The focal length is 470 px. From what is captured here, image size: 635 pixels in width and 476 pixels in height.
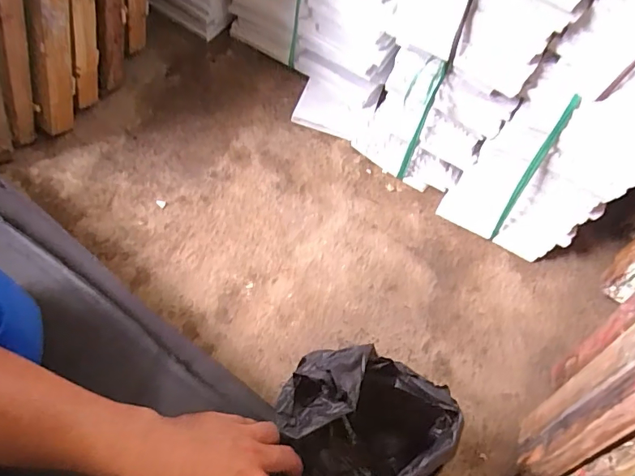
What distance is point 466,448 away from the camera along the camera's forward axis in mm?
543

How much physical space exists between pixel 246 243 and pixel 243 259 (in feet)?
0.07

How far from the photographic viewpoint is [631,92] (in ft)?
1.49

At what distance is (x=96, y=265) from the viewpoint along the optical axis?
0.54 metres

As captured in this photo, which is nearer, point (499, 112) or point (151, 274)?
point (499, 112)

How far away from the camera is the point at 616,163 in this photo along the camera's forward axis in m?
0.51

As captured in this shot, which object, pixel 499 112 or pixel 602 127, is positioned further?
pixel 499 112

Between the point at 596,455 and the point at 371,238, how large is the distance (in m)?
0.36

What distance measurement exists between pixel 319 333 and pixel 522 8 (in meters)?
0.40

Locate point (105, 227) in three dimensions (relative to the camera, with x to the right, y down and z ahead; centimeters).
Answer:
(-28.8, -1.3, 63.1)

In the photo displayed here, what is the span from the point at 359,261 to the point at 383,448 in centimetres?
24.5

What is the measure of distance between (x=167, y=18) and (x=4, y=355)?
643 mm

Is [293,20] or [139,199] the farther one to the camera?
[293,20]

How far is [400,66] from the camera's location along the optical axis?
0.56 m

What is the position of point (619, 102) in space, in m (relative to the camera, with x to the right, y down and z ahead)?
(0.290, -0.128, 0.466)

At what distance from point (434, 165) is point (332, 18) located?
9.74 inches

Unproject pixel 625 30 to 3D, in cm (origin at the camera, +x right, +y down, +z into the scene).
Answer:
(26.3, -17.6, 42.1)

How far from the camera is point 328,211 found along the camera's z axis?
2.209 feet

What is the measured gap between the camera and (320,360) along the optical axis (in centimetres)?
43.5

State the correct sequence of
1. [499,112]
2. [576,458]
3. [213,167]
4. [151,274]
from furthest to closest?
[213,167] → [151,274] → [499,112] → [576,458]

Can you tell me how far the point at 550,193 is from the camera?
1.948 ft

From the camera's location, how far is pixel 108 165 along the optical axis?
66.6cm

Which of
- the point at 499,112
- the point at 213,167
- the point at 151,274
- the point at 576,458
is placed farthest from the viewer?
the point at 213,167
